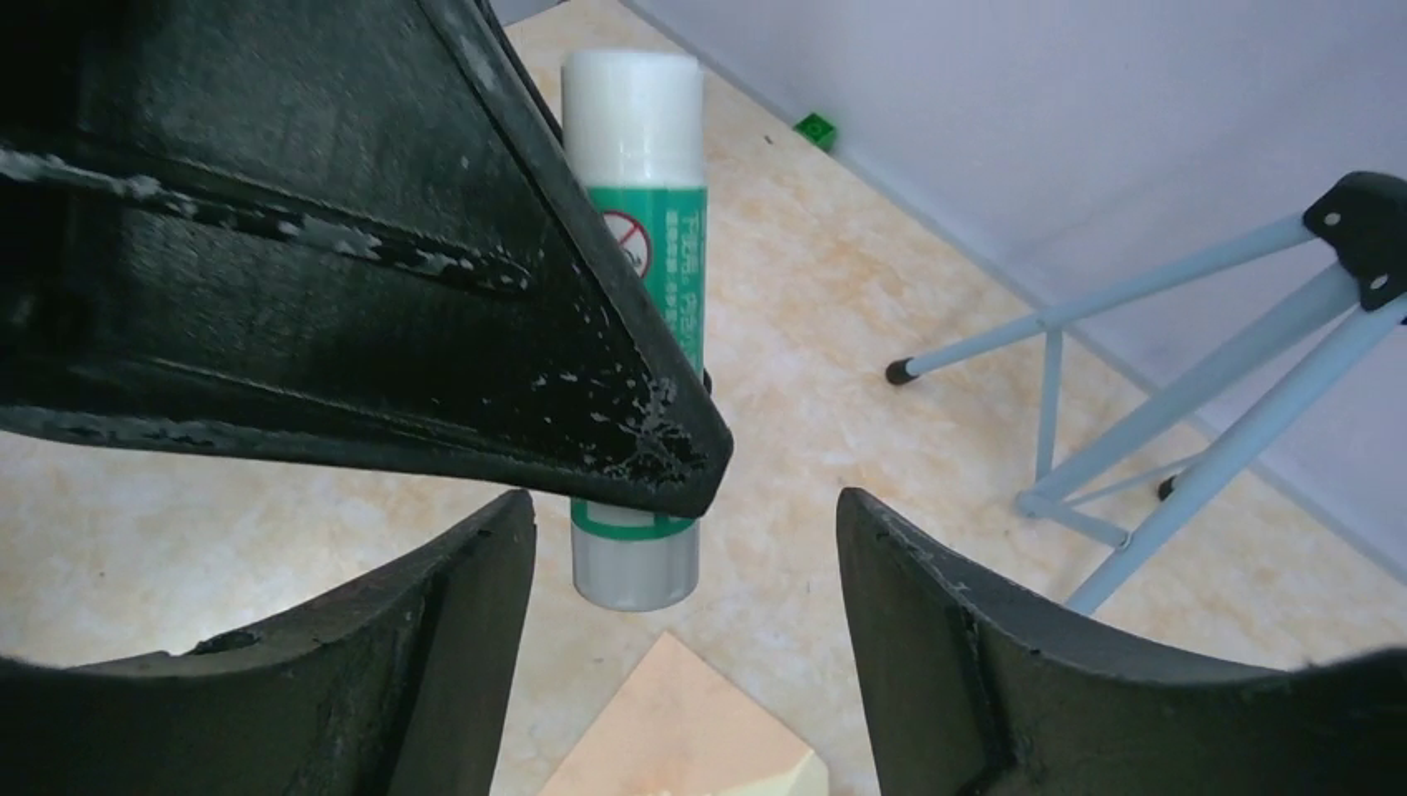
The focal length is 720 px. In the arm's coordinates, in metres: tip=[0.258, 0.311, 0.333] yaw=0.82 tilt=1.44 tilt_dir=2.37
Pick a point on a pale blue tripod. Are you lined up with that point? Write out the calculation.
Pale blue tripod: pixel (1356, 219)
Where the gripper would land if it went straight down: (608, 733)
Offset right in the image ≈ 0.264 m
Offset up in the image ≈ 0.145 m
Image right, in the arm's axes = (cos(yaw), sin(yaw)) = (cos(0.82), sin(0.82)) = (0.682, 0.731)
Image up, in the arm's axes = (-sin(yaw), cos(yaw)) = (-0.731, 0.682)
Move = offset right · image right + offset up · image up = 0.264 · (0.682, 0.731) + 0.145 · (-0.731, 0.682) = (0.074, 0.292) m
Target = tip + move = (0.258, 0.311) + (0.074, 0.292) = (0.332, 0.603) m
Distance to move = √(0.074² + 0.292²) = 0.301 m
Lined up (within 0.02 m)? 0.301 ≥ 0.02, so no
